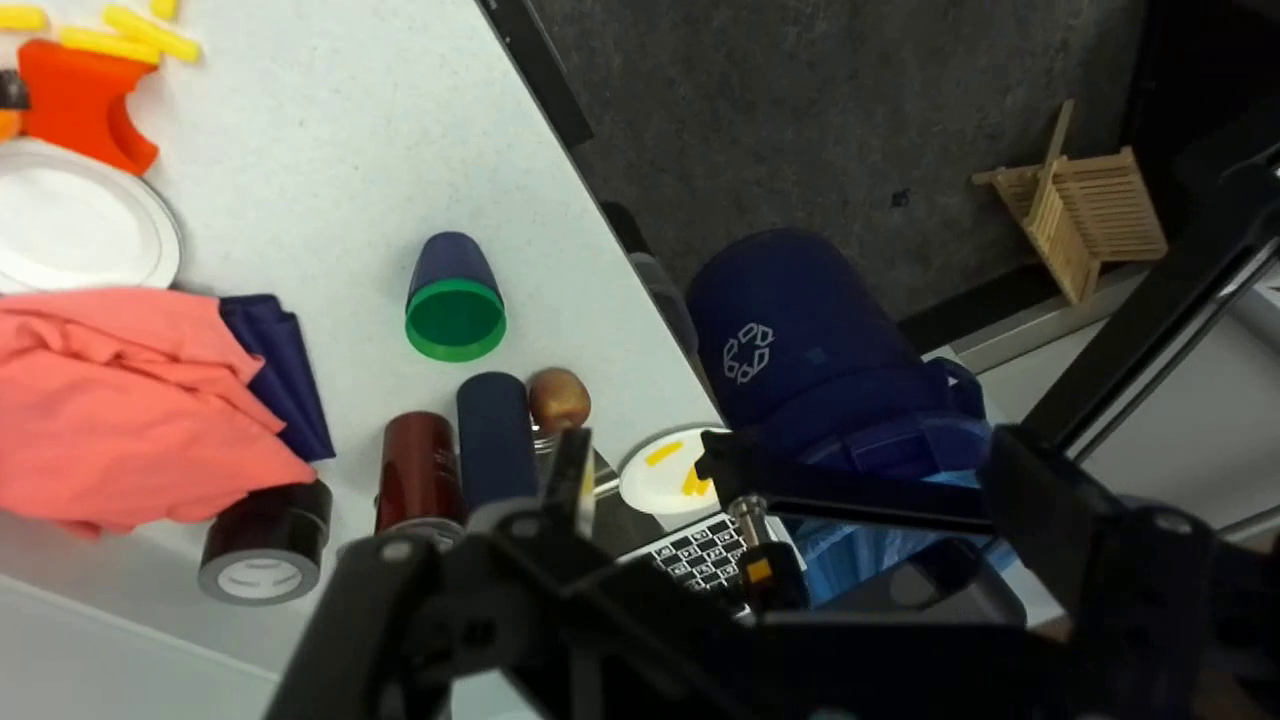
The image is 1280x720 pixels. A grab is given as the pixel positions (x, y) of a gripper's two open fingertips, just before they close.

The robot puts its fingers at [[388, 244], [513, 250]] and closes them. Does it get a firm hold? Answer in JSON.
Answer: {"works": false, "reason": "slips"}

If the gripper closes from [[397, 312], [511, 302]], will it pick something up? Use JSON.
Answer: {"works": true}

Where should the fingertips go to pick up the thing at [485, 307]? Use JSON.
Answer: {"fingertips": [[394, 302], [513, 299]]}

